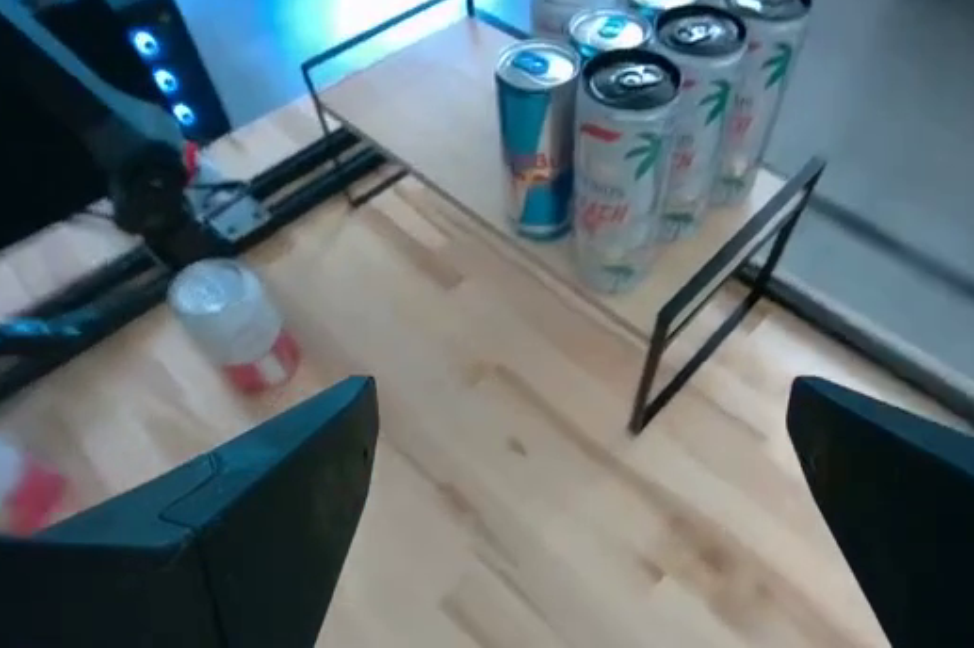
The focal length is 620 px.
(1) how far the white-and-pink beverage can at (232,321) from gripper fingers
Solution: 44.0cm
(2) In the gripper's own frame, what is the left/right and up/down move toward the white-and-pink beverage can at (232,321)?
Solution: left by 24.9cm, down by 12.1cm
